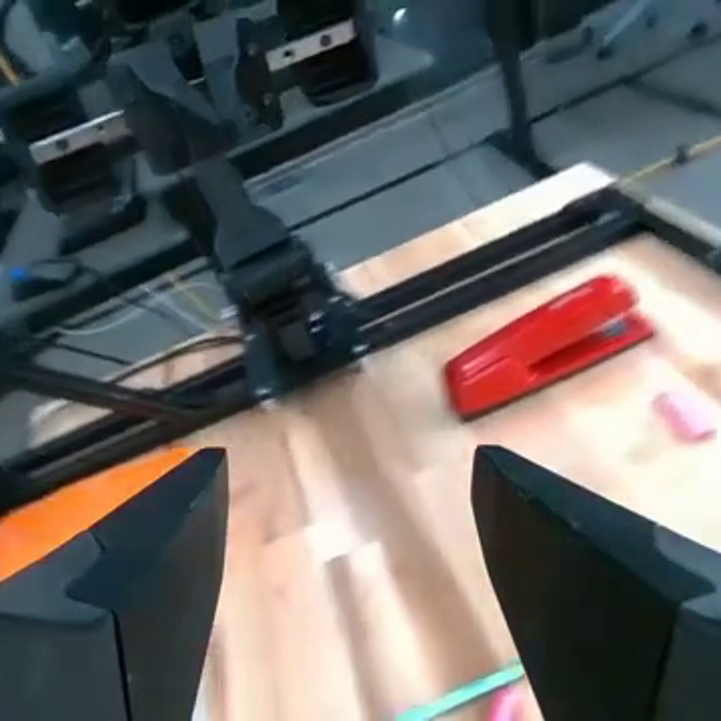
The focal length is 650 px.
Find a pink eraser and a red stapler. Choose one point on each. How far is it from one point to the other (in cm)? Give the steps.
Pink eraser: at (681, 411), depth ≈ 47.0 cm
Red stapler: at (585, 327), depth ≈ 52.3 cm
Offset across the image ≈ 7.9 cm
Depth offset = 52.3 - 47.0 = 5.3 cm
Total distance = √(offset across the image² + depth offset²) = √(7.9² + 5.3²) = 9.5 cm
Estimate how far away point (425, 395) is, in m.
0.59
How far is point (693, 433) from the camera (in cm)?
45.2
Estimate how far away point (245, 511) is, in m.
0.56
